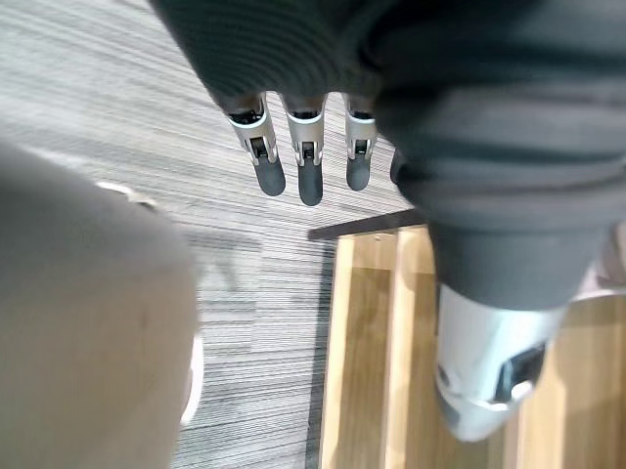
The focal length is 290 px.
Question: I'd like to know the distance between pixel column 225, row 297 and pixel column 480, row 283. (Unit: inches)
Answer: approximately 21.6 inches

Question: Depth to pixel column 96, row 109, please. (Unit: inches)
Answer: approximately 18.5 inches

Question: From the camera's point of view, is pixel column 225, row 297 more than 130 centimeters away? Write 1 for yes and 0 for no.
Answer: 0

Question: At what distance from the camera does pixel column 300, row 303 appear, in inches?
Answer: approximately 24.8 inches

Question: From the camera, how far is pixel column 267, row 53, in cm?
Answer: approximately 6.7 centimeters

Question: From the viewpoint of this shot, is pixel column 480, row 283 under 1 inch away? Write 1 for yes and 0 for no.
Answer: 0

